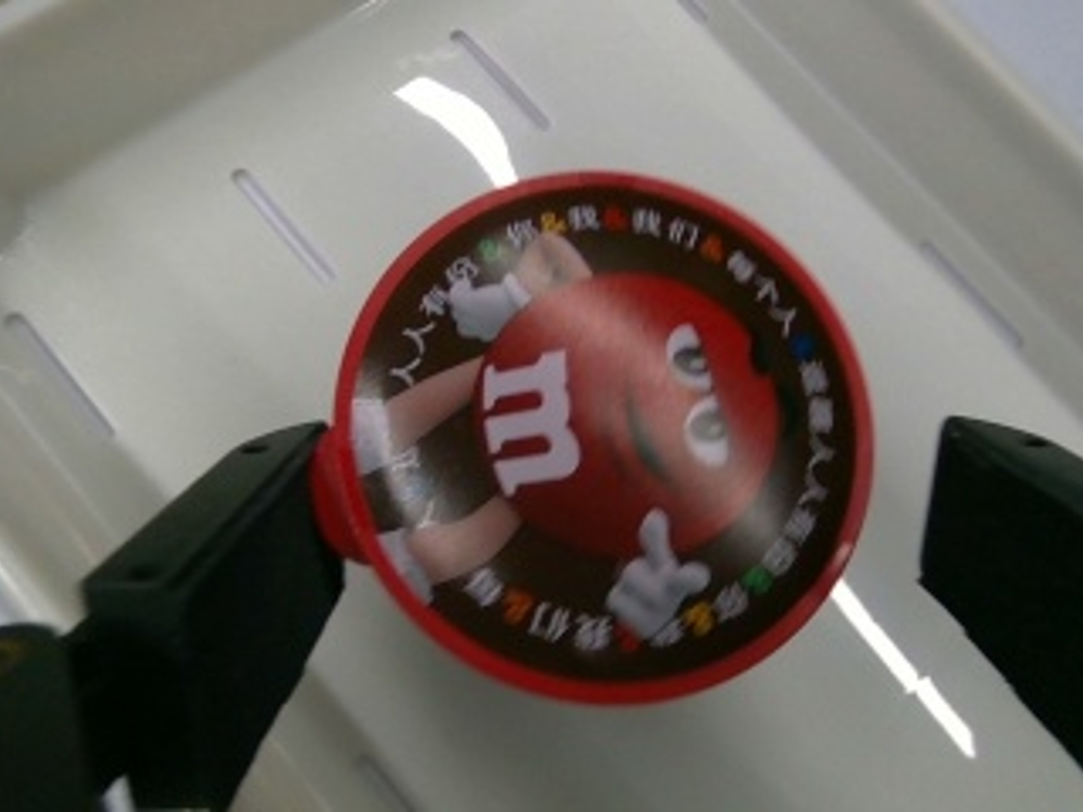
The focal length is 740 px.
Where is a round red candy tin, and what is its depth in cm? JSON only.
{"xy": [593, 465], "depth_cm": 8.7}
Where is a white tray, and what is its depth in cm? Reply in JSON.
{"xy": [99, 329], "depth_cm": 15.5}
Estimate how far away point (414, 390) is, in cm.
8.7
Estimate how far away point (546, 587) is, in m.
0.08
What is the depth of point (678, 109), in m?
0.19
